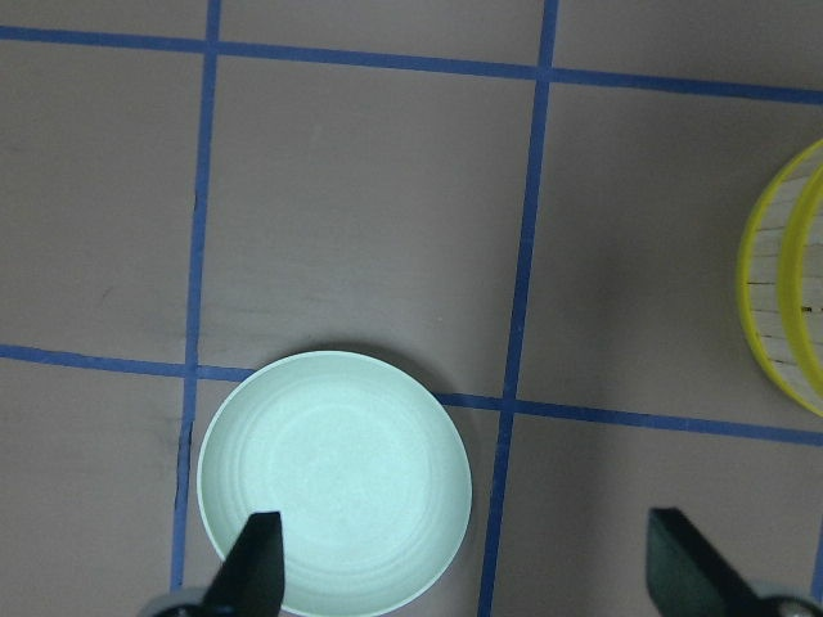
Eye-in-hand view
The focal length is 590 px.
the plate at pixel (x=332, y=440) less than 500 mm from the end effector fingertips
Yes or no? Yes.
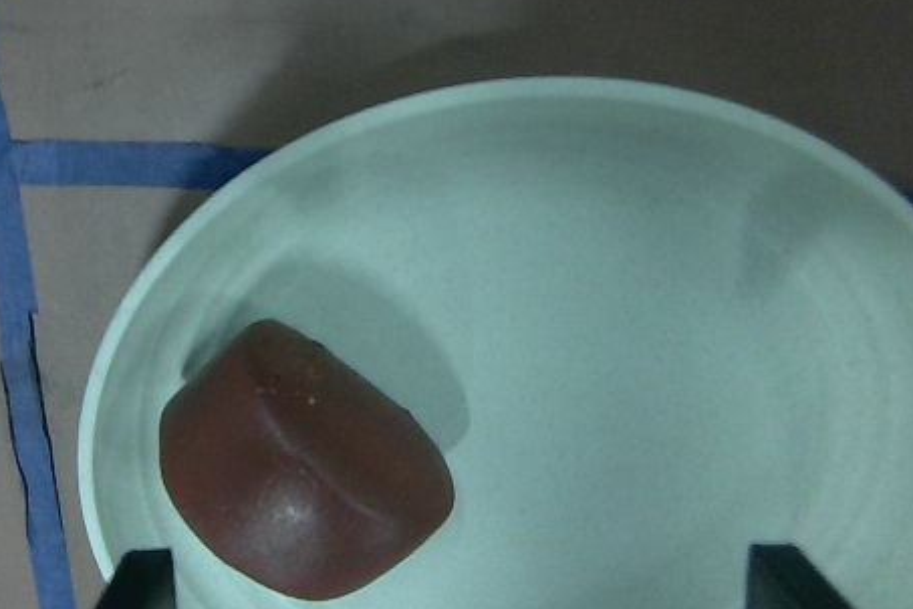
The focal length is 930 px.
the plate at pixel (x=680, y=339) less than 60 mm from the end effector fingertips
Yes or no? No.
